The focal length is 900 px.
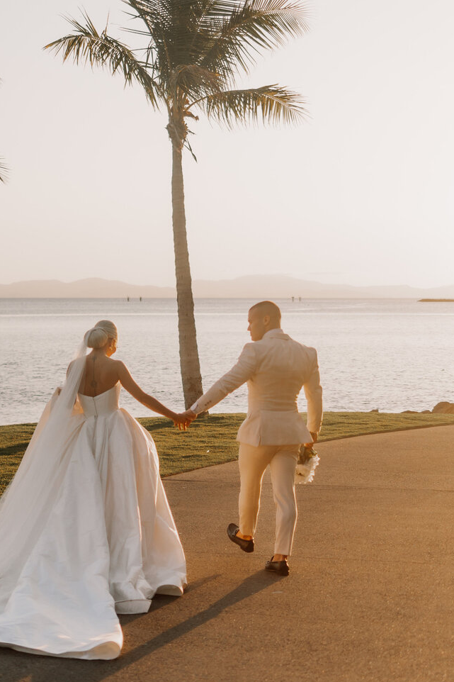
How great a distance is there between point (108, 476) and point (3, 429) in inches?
465

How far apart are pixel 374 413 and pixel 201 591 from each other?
14.7 meters

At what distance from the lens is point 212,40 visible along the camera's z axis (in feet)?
57.6

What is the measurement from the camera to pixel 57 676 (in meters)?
4.84

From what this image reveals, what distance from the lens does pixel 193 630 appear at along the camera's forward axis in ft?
18.5

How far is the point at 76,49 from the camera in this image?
56.7ft

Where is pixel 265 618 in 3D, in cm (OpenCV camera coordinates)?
(24, 179, 586)

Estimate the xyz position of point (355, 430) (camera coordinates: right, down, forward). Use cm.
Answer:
(227, 160, 1639)

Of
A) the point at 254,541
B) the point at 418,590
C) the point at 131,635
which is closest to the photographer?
the point at 131,635

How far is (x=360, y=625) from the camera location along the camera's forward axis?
5768mm

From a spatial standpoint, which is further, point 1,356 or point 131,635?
point 1,356

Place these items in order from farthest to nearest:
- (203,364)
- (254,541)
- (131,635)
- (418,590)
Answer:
1. (203,364)
2. (254,541)
3. (418,590)
4. (131,635)

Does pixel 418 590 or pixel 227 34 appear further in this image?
pixel 227 34

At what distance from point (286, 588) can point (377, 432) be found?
979 centimetres

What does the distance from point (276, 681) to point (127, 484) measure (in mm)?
2051

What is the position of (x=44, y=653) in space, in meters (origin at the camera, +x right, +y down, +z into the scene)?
(-1.05, 1.80, 5.13)

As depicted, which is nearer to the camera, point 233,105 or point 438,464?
point 438,464

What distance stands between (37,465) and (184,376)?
462 inches

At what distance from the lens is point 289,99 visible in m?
17.9

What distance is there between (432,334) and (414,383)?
44230mm

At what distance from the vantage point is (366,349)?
2266 inches

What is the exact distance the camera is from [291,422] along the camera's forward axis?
277 inches

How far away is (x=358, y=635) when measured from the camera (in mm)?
5588
